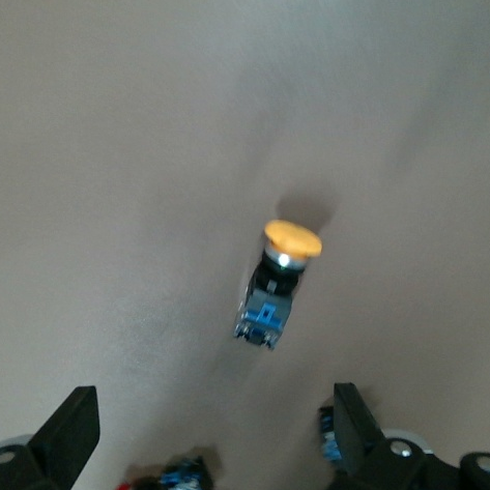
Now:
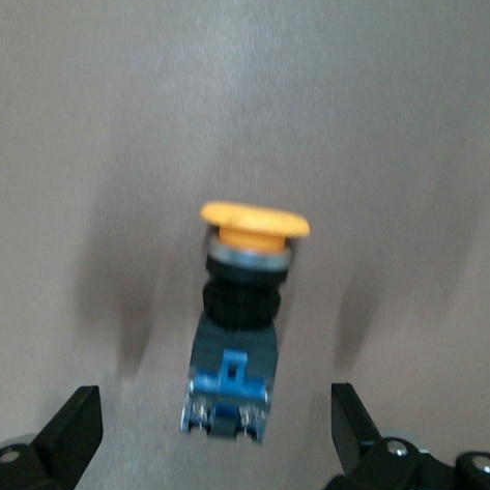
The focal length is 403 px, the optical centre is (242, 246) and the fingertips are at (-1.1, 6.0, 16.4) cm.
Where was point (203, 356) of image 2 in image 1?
[252, 303]
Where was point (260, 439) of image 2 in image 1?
[272, 348]
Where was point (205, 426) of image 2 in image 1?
[246, 336]
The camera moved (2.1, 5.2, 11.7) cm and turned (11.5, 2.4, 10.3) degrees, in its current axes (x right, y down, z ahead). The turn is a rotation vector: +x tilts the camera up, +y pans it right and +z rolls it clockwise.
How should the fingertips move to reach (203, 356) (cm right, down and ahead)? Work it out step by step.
Same point in image 1: (252, 303)
Lens distortion: small
Corrected for the turn = (252, 303) rotated by (-11.5, -2.4, -10.3) degrees = (253, 387)
Shift in x = 253 - 203 = 50 px
Pixels from centre = 253 - 242 = 11 px
Depth = (focal length * move right - pixels from centre * move ahead) / shift = (403 * 2.1 - 11 * 11.7) / 50 = (846.3 - 128.7) / 50 = 717.6 / 50 = 14.4 cm
Right of the camera = (x - centre x) * depth / focal length = (203 - 242) * 14.4 / 403 = -1.4 cm
Down from the camera = (y - centre y) * depth / focal length = (356 - 246) * 14.4 / 403 = 3.9 cm
From the fingertips = (right, down, depth) - fingertips = (-1.4, 3.9, 14.4) - (-1.1, 6.0, 16.4) = (-0.3, -2.1, -2.0) cm
Between the fingers? no
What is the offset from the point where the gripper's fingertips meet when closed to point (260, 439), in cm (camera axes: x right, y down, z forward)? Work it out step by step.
Same point in image 1: (272, 348)
Lens distortion: small, but there's too little parallax to triangulate reliably
Depth: about 14.6 cm
Right of the camera = (x - centre x) * depth / focal length = (260 - 242) * 14.6 / 403 = 0.7 cm
Down from the camera = (y - centre y) * depth / focal length = (439 - 246) * 14.6 / 403 = 7.0 cm
From the fingertips = (right, down, depth) - fingertips = (0.7, 7.0, 14.6) - (-1.1, 6.0, 16.4) = (1.8, 1.0, -1.8) cm
Between the fingers? yes
